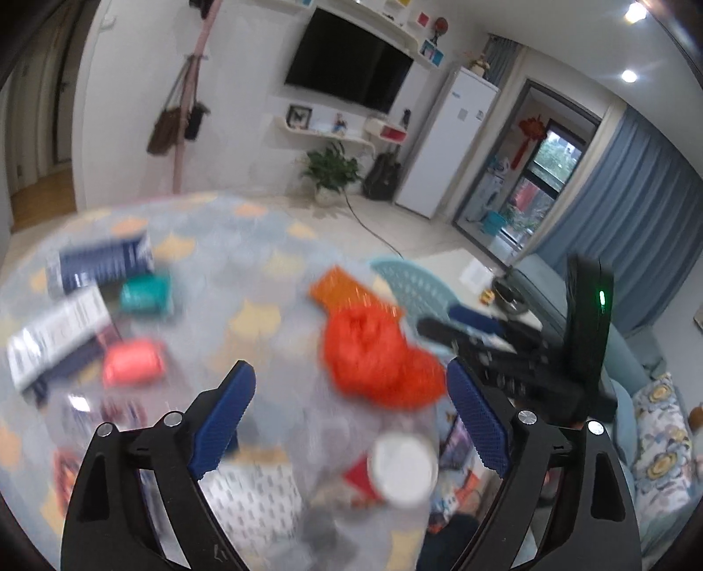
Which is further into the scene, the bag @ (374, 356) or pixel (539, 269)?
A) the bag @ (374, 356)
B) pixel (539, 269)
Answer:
B
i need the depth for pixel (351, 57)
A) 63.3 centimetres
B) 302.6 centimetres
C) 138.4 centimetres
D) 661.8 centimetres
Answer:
C
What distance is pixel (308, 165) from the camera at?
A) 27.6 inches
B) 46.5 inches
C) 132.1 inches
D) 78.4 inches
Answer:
D
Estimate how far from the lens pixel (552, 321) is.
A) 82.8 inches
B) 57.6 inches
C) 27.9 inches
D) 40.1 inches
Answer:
B
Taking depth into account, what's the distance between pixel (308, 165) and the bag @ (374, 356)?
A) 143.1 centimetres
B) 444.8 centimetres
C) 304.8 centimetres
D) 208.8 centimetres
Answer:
D
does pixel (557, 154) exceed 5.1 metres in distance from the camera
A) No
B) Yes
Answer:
A
